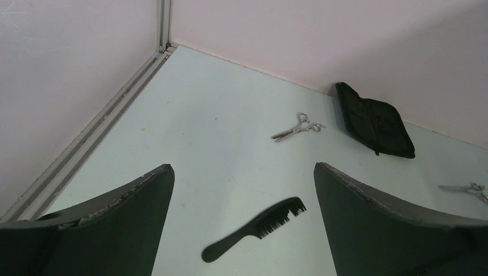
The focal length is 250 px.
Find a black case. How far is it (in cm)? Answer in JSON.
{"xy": [373, 121], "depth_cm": 68.5}
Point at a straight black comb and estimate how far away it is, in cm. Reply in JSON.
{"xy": [271, 218], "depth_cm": 41.8}
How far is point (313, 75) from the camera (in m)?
0.724
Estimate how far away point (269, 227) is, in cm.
40.6
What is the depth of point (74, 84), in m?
0.417
